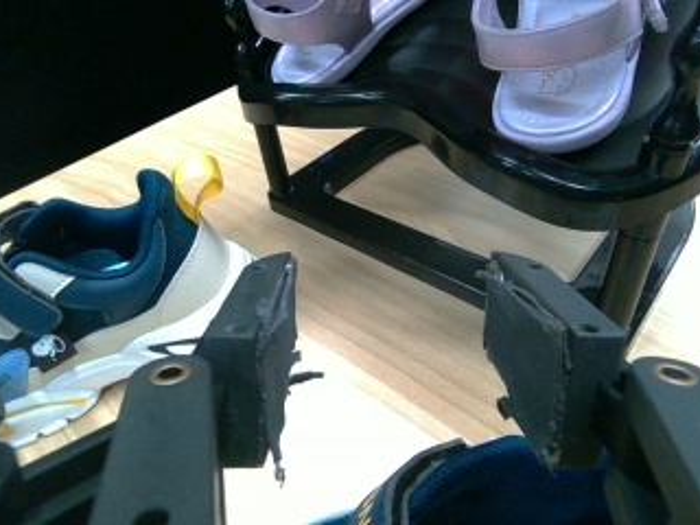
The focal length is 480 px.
The depth of pixel <346, 495> is 8.1 inches.
In the real scene, pixel <92, 217> and pixel <482, 309> are separated by 8.7 inches, point to point.
Looking through the camera, pixel <447, 377> is about 9.6 inches away.
Taking depth into account, pixel <480, 289> and pixel <213, 117> are 15.5 inches apart.
Seen from the camera, pixel <213, 117> lies at a depth of 21.1 inches.
The camera's distance to pixel <92, 217> comes out to 10.1 inches.
The distance separating pixel <316, 379> and pixel <447, 377> is roughly 2.7 inches.
In camera coordinates, pixel <316, 379> has a depth of 10.0 inches.
